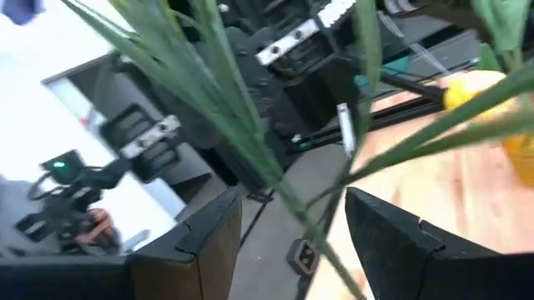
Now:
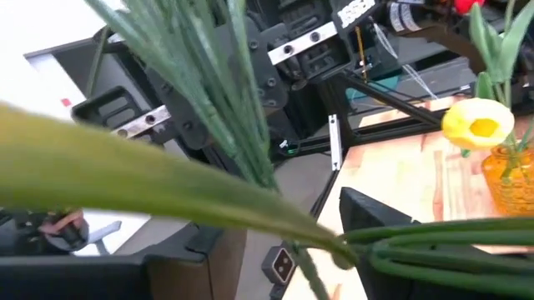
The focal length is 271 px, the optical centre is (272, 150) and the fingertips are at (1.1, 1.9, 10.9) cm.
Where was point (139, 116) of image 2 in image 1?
[153, 126]
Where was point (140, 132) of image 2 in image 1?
[155, 140]
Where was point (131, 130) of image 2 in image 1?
[147, 139]
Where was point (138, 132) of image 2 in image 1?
[154, 141]
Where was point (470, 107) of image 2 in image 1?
[469, 81]
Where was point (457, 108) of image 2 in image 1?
[457, 84]
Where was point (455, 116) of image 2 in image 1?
[456, 91]
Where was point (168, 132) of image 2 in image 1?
[180, 136]
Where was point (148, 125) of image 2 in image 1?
[161, 133]
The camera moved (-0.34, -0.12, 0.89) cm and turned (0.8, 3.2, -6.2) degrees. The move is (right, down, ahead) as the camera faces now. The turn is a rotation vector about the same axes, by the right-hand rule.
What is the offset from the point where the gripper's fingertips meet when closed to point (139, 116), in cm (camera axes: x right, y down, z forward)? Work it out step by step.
In image 1: (153, 126)
Lens distortion: small
Without the rotation = (153, 126) rotated by (-0.8, -3.2, 6.2) degrees = (138, 115)
Parallax in x = 138 - 139 = -1 px, too small to triangulate
Depth by eye ≈ 18.2 cm
Right of the camera = (x - centre x) · depth / focal length = (139 - 272) · 18.2 / 271 = -8.9 cm
Down from the camera = (y - centre y) · depth / focal length = (116 - 150) · 18.2 / 271 = -2.3 cm
From the fingertips = (right, down, depth) - fingertips = (-8.9, -2.3, 18.2) - (1.1, 1.9, 10.9) = (-10.0, -4.2, 7.3) cm
Would closing now pinch that exact spot? no
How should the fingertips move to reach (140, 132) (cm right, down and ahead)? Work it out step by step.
In image 1: (155, 140)
Lens distortion: small
Without the rotation = (155, 140) rotated by (-0.8, -3.2, 6.2) degrees = (138, 130)
Parallax in x = 138 - 140 = -2 px, too small to triangulate
Depth by eye ≈ 18.0 cm
Right of the camera = (x - centre x) · depth / focal length = (140 - 272) · 18.0 / 271 = -8.8 cm
Down from the camera = (y - centre y) · depth / focal length = (132 - 150) · 18.0 / 271 = -1.2 cm
From the fingertips = (right, down, depth) - fingertips = (-8.8, -1.2, 18.0) - (1.1, 1.9, 10.9) = (-9.9, -3.1, 7.1) cm
Would closing now pinch that exact spot? no
